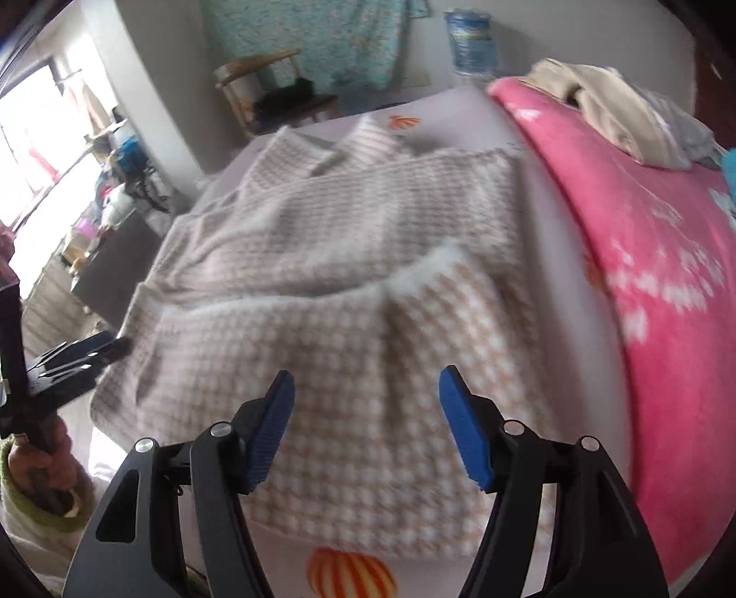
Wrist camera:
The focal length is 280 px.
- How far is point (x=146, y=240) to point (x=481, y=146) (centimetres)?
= 150.6
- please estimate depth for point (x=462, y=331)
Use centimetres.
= 16.6
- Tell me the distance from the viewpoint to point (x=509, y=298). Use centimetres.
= 16.7
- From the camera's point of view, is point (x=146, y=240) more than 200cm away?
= no
